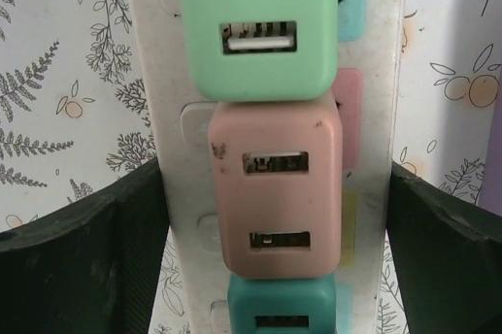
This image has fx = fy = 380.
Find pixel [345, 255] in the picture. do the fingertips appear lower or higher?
In the picture, the fingertips appear higher than pixel [345, 255].
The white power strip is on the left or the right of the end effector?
The answer is left.
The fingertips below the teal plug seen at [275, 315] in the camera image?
No.
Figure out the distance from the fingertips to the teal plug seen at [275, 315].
That's about 6.3 cm.
